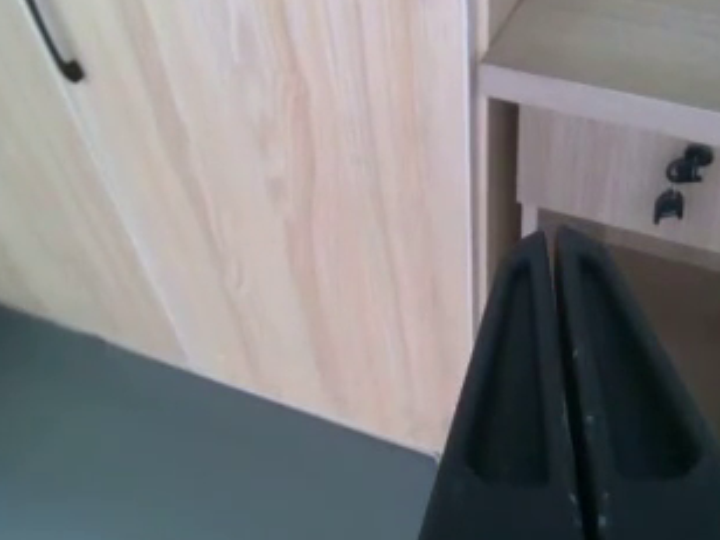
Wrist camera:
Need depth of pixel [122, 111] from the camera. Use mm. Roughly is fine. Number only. 795
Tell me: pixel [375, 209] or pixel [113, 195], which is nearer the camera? pixel [375, 209]
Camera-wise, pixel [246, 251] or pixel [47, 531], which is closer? pixel [246, 251]
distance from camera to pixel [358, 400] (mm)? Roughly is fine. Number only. 1002
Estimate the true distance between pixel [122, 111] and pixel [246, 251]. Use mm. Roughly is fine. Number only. 186
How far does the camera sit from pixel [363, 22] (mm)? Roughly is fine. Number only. 593
